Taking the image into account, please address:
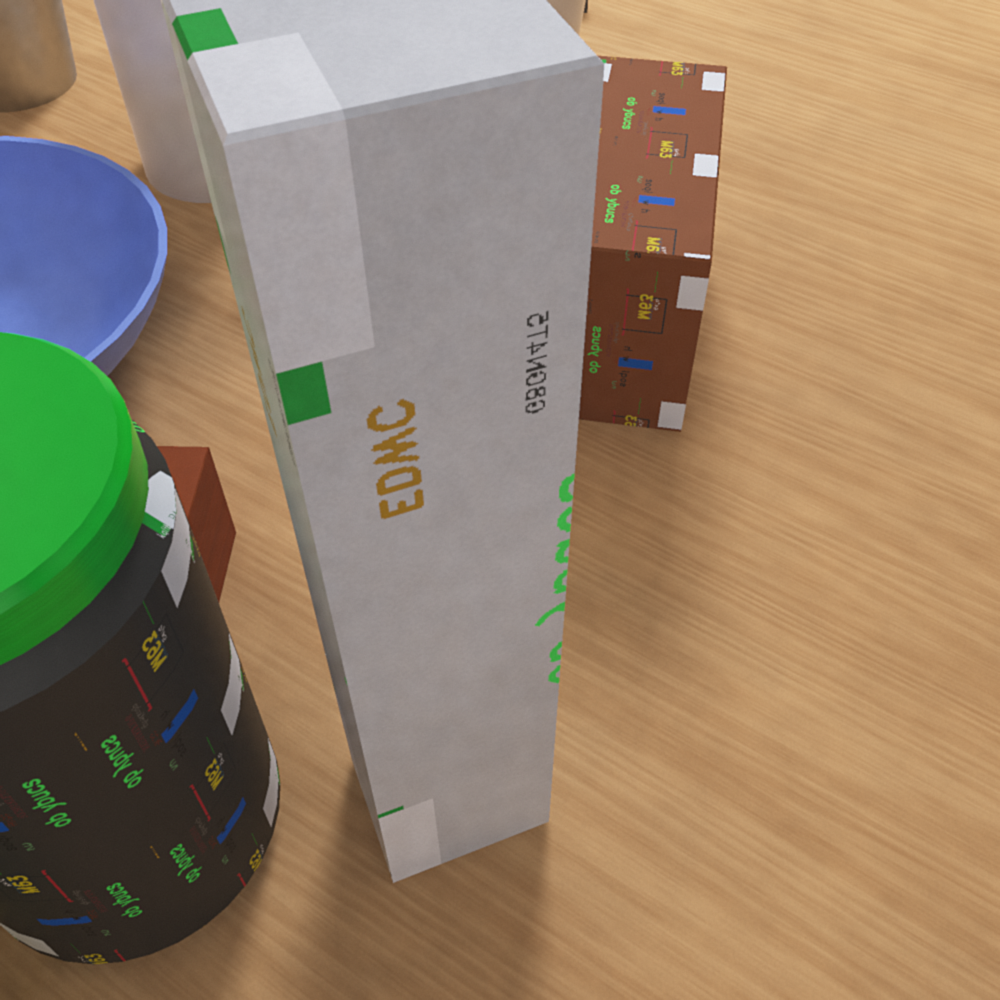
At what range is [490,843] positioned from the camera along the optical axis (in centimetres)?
28.5

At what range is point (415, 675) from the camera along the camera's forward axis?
206 millimetres

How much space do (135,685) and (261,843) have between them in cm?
9.8

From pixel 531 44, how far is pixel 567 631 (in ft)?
0.742

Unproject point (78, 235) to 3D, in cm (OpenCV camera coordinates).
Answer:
(-17.0, -10.7, 42.9)

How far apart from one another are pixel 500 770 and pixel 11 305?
295 mm

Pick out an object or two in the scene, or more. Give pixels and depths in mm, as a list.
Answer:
- box [415, 365]: 146 mm

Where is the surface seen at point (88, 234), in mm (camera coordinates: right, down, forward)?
(-165, -107, 427)

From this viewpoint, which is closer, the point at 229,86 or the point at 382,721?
the point at 229,86

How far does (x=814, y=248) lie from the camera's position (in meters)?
0.450

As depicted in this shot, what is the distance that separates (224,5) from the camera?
13.1 cm

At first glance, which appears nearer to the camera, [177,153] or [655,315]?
[655,315]

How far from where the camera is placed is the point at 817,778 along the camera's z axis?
11.71 inches

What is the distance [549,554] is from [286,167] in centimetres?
9.5

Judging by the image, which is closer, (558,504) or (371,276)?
(371,276)

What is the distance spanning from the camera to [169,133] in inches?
17.65

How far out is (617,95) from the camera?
15.13 inches

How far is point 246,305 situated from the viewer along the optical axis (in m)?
0.153
